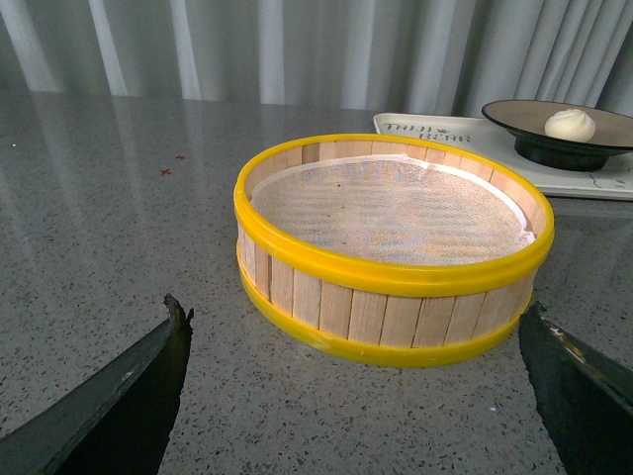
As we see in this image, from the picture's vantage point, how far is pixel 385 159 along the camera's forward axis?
38.1cm

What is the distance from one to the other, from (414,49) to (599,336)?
59.8 cm

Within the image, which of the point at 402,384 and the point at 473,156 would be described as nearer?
the point at 402,384

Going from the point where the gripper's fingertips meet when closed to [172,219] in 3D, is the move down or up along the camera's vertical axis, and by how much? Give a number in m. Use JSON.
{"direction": "up", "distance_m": 0.043}

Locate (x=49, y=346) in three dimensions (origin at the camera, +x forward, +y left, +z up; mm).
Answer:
(227, 154, -60)

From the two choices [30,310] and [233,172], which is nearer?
[30,310]

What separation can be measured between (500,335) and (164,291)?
221 mm

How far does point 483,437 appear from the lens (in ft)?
0.630

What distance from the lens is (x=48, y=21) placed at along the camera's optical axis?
684 millimetres

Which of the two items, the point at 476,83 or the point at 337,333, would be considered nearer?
the point at 337,333

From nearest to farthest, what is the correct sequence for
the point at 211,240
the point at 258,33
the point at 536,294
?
the point at 536,294, the point at 211,240, the point at 258,33

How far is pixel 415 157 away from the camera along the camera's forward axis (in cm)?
37.5

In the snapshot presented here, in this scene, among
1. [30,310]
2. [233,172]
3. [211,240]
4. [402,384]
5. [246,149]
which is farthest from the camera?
[246,149]

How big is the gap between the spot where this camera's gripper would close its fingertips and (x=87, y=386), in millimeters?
59

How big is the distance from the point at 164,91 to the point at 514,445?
0.784 metres

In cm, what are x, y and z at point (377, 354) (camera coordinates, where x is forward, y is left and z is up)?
(22.0, -3.4, -6.2)

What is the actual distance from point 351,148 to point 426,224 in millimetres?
112

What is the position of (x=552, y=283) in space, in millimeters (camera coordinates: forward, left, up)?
(305, -184, -31)

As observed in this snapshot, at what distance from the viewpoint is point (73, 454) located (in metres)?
0.058

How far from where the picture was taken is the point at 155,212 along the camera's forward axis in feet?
1.206

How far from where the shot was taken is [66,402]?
0.220 ft

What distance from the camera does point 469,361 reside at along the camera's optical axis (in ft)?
0.763

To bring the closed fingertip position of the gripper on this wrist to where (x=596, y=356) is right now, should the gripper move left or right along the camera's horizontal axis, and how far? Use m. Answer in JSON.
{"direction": "right", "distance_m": 0.049}

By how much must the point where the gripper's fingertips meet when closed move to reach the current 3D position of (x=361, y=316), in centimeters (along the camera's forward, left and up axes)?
(10.7, -1.5, -1.7)

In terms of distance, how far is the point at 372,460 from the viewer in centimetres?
18.0

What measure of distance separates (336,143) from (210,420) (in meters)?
0.261

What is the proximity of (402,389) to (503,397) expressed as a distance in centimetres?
5.5
